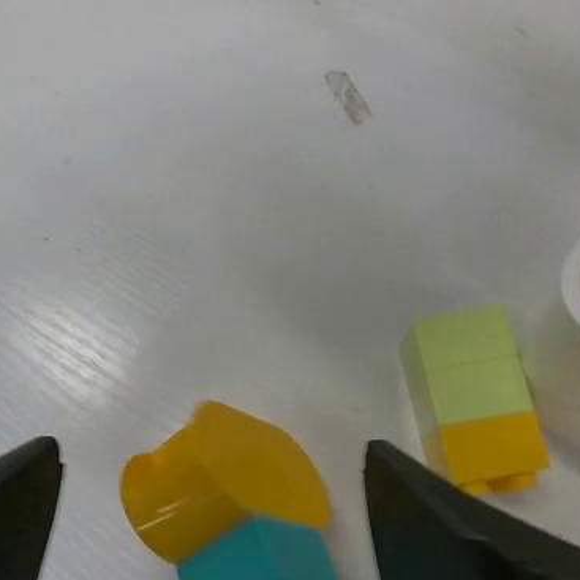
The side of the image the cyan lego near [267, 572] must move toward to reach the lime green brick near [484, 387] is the right.
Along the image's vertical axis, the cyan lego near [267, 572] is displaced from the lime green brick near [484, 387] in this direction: down.
